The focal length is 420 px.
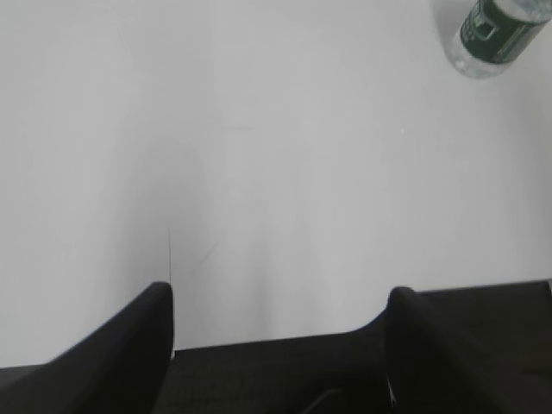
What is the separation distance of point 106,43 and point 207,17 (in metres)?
0.094

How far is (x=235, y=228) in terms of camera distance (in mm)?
328

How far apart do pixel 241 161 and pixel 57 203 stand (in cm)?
14.8

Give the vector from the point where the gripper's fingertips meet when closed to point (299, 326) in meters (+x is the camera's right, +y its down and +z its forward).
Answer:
(0.013, 0.061, 0.182)

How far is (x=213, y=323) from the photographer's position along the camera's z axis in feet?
0.997

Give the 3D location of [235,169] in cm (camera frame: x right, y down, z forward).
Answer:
(-3.5, -2.1, 34.4)

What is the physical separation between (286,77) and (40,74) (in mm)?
216

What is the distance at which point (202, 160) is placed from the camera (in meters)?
0.347

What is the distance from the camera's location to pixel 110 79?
374 mm

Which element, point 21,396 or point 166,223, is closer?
point 21,396

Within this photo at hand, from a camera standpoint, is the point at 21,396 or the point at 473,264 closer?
the point at 21,396

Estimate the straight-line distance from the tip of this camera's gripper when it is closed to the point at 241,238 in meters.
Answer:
0.207

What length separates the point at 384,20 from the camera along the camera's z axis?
0.392 metres

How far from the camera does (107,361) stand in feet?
0.257

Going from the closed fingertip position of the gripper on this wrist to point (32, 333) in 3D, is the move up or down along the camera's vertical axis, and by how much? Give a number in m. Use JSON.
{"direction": "down", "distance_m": 0.066}

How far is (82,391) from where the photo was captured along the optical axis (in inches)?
2.72

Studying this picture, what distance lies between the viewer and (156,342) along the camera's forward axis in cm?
9.5

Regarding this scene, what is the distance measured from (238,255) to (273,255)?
2.7 cm

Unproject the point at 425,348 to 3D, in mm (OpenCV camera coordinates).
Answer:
(30, 32, 88)

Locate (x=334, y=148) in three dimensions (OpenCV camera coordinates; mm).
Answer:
(46, -38, 349)

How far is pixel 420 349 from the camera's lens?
8.9 centimetres

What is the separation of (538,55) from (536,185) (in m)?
0.126

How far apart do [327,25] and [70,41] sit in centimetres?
23.4

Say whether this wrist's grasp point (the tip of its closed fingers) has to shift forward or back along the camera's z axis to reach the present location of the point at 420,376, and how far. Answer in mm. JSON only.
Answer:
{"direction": "back", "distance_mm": 31}
